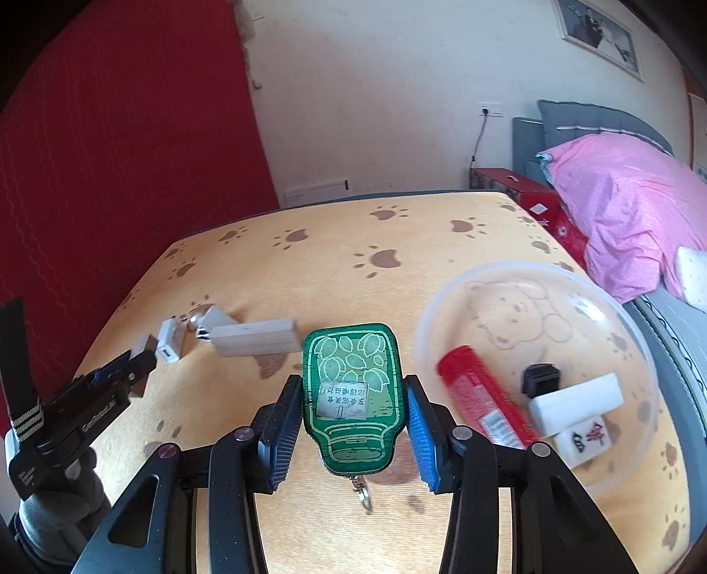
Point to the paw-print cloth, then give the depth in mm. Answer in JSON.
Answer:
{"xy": [336, 247], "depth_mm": 371}

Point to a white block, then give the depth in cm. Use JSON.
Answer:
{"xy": [579, 400], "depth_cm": 14.0}

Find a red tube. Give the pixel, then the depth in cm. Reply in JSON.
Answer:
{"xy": [482, 398], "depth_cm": 15.4}

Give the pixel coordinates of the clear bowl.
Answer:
(482,283)

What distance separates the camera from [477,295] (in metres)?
0.263

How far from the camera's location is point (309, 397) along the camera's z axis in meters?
0.107

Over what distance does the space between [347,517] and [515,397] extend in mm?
147

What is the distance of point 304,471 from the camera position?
0.163m

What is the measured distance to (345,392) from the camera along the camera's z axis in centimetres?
10.7

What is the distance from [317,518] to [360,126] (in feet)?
5.493

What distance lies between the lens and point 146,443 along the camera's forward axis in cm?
18.2

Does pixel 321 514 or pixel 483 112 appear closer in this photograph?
pixel 321 514

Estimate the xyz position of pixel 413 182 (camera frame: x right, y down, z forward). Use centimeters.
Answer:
(35.6, -79.4, 151.0)

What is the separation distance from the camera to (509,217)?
38.4 cm

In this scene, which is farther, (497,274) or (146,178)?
(146,178)

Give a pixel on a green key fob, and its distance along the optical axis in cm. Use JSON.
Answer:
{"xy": [351, 389], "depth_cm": 10.8}

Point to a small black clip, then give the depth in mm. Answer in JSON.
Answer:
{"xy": [541, 378], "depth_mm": 156}

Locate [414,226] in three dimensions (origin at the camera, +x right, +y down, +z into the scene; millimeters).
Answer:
(89, -128, 387)

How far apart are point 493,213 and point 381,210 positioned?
194 mm

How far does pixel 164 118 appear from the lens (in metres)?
0.503

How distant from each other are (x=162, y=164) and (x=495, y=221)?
32.45 inches

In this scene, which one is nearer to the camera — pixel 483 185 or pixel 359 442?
pixel 359 442

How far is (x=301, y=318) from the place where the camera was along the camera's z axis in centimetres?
27.8
